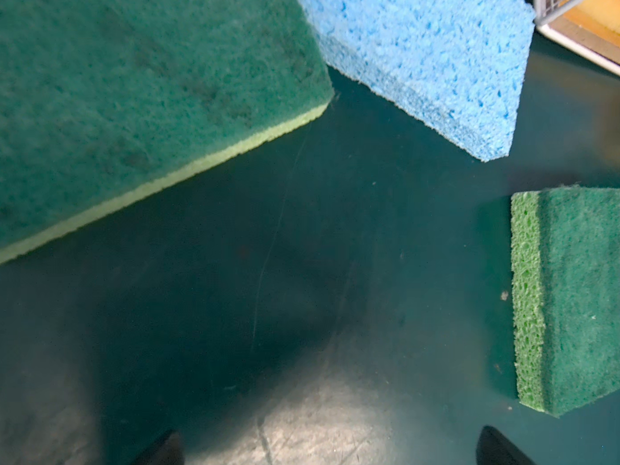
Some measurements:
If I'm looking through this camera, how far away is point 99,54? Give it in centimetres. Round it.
9 cm
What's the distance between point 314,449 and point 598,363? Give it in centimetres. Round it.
17 cm
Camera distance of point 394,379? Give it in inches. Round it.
5 in
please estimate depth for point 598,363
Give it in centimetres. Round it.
16 cm
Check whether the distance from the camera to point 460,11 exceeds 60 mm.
yes
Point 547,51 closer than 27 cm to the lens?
yes
